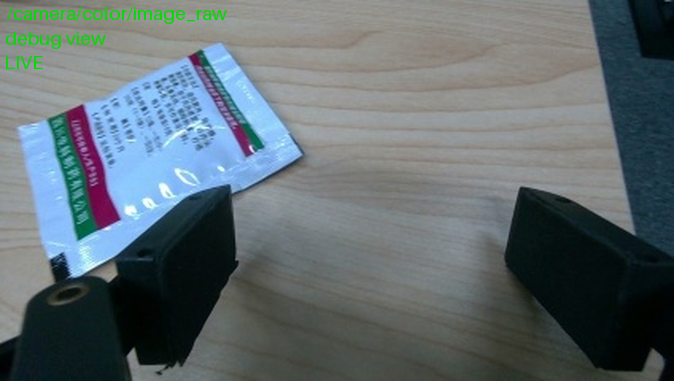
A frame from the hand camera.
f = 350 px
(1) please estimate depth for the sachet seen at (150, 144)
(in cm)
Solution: 12.0 centimeters
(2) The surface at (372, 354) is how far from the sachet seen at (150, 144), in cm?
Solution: 10.0 centimeters
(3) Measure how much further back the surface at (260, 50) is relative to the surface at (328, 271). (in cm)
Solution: 4.8 centimeters
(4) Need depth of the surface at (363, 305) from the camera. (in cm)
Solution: 10.0 centimeters
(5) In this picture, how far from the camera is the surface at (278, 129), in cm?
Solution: 12.5 centimeters
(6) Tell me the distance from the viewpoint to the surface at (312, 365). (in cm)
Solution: 9.3 centimeters
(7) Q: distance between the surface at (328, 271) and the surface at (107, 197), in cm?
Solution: 7.6 centimeters
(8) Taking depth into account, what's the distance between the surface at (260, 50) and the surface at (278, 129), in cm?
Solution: 5.0 centimeters
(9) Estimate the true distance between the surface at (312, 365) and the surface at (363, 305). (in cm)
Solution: 2.1 centimeters
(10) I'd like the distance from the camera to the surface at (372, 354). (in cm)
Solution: 9.4 centimeters
